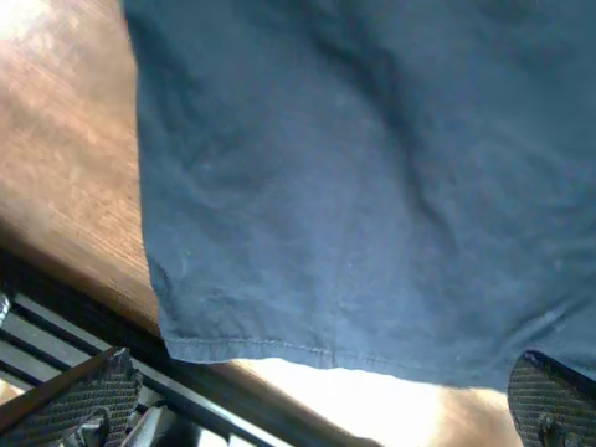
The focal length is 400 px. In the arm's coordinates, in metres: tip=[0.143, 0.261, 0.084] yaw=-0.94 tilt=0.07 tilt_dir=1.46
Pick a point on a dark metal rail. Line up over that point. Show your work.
Dark metal rail: at (3, 335)
Going straight down, the gripper lands at: (335, 222)
Error right in the image ≈ -0.166 m
Error up in the image ≈ -0.061 m
Image right, in the arm's axes = (cos(yaw), sin(yaw)) = (cos(-0.94), sin(-0.94)) = (0.590, -0.808)
Image up, in the arm's axes = (-sin(yaw), cos(yaw)) = (0.808, 0.590)
Move = error right × image right + error up × image up = -0.166 × (0.590, -0.808) + (-0.061) × (0.808, 0.590) = (-0.147, 0.098) m
New position = tip + move = (0.143, 0.261) + (-0.147, 0.098) = (-0.004, 0.359) m
Length of the move = √((-0.147)² + 0.098²) = 0.177 m
Already lined up (within 0.02 m)? 0.177 ≥ 0.02, so no
